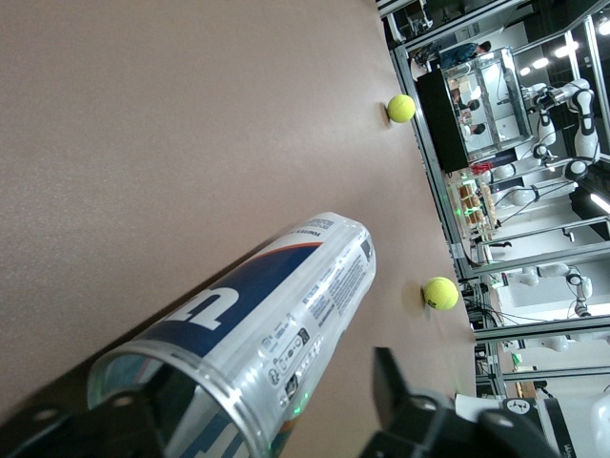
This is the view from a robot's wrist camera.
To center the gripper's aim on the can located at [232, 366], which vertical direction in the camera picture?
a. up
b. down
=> a.
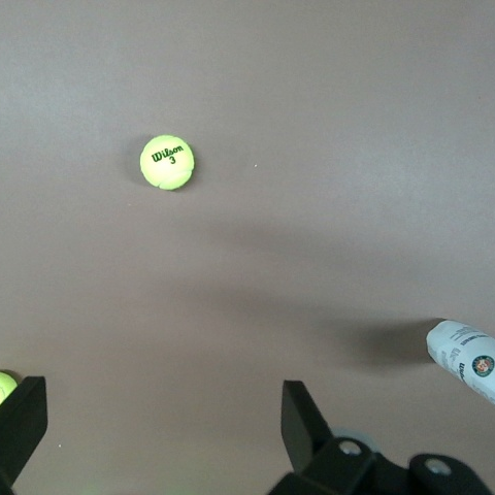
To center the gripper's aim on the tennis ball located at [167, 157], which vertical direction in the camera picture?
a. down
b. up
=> b.
